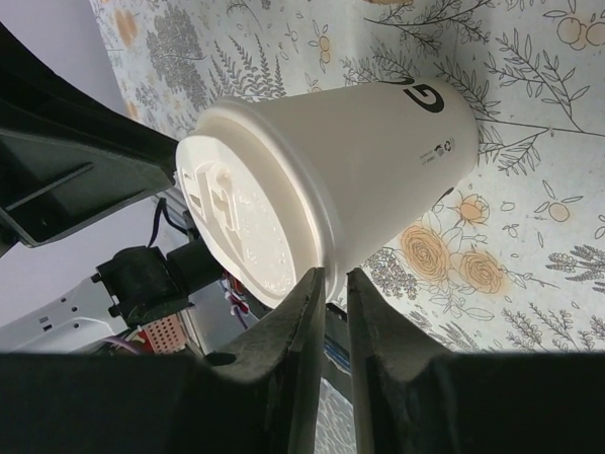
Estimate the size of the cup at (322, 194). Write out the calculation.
True span ≈ 12.4 cm
Endpoints: (189, 208), (459, 181)
Apparent span = √((459 − 189)² + (208 − 181)²) = 271 px
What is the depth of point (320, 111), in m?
0.17
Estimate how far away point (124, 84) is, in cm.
65.6
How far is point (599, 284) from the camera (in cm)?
19.7
